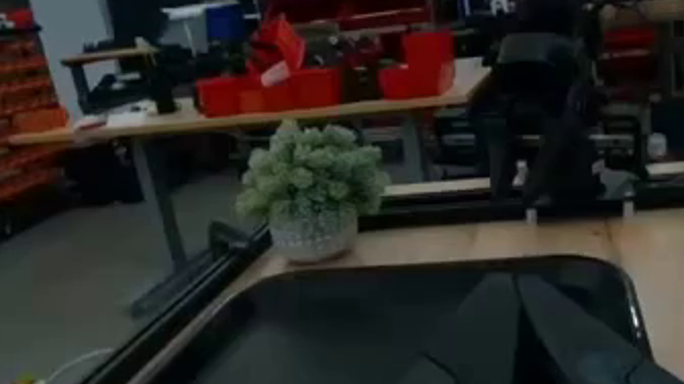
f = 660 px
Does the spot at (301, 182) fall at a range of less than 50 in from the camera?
Yes
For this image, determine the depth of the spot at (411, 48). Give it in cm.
240.3 cm
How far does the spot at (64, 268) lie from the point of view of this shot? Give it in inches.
161.7 in
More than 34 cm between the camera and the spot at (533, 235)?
Yes
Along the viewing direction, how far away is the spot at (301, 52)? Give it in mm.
2775 mm
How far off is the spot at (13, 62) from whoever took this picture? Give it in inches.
209.0 in
